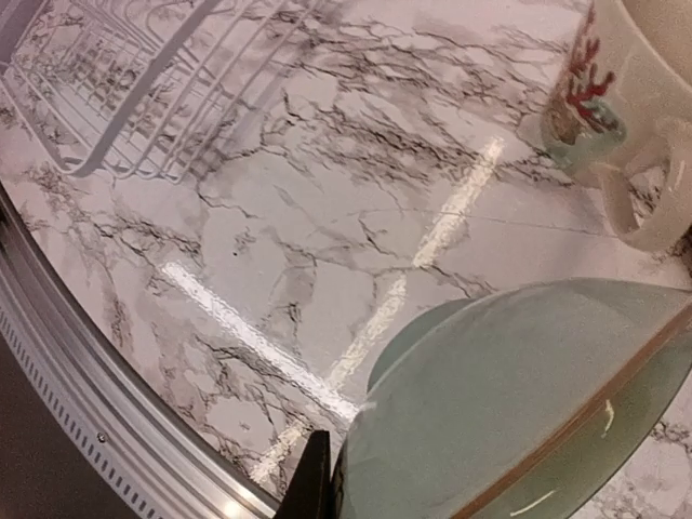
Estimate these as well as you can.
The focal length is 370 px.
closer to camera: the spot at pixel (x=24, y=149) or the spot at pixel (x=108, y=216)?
The spot at pixel (x=108, y=216) is the nearer one.
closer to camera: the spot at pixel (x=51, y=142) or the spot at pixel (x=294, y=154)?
The spot at pixel (x=294, y=154) is the nearer one.
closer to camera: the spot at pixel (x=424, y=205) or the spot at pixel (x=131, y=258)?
The spot at pixel (x=424, y=205) is the nearer one.
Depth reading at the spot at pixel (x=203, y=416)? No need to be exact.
It's roughly 25 centimeters from the lens.
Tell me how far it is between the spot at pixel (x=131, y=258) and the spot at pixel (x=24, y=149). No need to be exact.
Best guess: 26 centimeters.
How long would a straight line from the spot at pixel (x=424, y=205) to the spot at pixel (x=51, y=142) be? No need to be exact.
40 centimeters
